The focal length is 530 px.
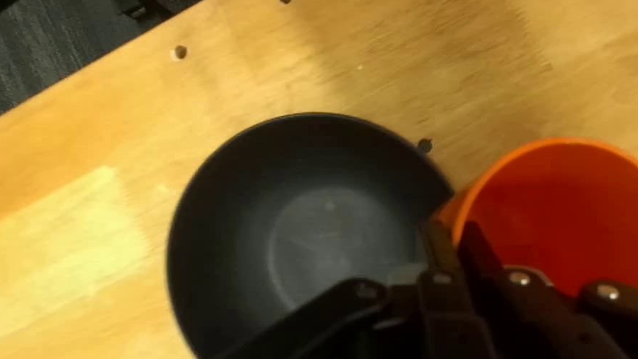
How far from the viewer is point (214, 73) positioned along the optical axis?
37.2 cm

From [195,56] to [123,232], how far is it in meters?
0.13

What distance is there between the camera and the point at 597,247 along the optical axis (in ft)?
0.63

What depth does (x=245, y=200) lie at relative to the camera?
1.108 feet

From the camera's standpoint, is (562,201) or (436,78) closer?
(562,201)

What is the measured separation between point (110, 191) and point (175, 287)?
0.395 feet

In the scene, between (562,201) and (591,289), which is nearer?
(591,289)

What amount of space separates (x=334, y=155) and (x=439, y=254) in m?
0.19

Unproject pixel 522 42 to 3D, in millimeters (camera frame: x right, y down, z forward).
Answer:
(127, -85, 327)

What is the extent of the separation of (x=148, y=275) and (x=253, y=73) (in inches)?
6.35

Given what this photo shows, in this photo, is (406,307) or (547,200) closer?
(406,307)

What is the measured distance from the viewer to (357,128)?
0.938 feet

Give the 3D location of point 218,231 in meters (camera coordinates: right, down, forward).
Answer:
(-0.062, 0.032, 0.332)

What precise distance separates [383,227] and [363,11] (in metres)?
0.14

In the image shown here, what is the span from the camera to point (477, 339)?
0.09 m

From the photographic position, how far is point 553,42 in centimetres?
32.3

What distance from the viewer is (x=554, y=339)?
9.3 cm

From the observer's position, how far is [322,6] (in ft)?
1.17

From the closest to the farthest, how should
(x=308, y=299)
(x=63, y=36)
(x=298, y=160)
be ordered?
(x=298, y=160) < (x=308, y=299) < (x=63, y=36)

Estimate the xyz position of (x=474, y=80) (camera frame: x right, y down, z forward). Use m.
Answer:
(0.099, -0.063, 0.333)

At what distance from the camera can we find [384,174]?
317 millimetres

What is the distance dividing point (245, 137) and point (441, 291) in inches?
7.81

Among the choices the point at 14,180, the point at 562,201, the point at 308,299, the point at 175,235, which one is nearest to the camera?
the point at 562,201
